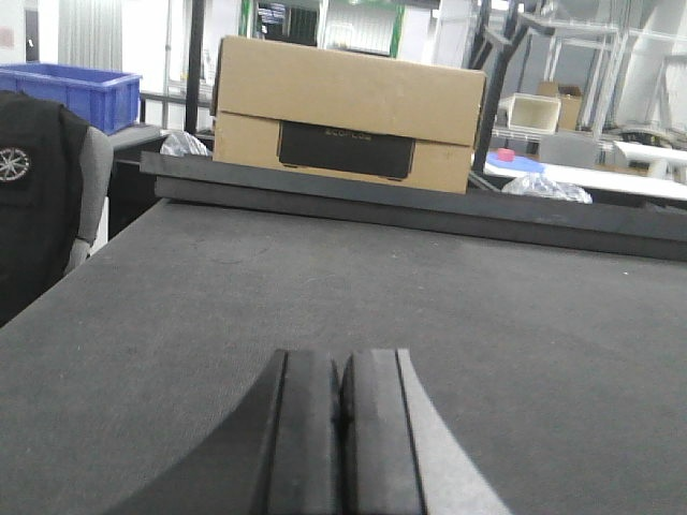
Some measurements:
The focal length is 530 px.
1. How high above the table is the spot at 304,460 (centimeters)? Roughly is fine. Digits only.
21
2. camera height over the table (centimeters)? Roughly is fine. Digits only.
26
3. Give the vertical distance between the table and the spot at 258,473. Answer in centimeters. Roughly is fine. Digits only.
21
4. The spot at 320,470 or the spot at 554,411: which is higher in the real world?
spot at 320,470
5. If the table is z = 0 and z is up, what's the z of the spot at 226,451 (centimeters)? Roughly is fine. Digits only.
21
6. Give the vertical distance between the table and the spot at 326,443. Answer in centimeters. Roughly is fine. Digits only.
21
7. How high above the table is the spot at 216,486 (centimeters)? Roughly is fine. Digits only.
21
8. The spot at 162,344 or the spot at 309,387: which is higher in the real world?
spot at 309,387
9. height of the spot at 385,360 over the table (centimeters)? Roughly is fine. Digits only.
21
